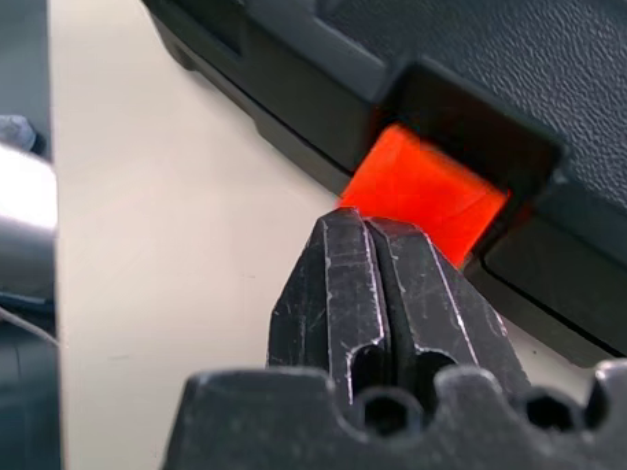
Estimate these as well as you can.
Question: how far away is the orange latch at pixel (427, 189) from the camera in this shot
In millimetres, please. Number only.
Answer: 115

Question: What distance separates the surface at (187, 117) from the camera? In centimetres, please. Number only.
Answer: 18.1

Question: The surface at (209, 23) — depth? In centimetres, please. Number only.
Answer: 13.8

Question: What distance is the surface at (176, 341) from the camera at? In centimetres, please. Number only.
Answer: 15.3

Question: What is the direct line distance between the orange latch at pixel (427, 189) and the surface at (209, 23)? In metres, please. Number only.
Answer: 0.072

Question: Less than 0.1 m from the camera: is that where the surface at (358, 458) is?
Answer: Yes

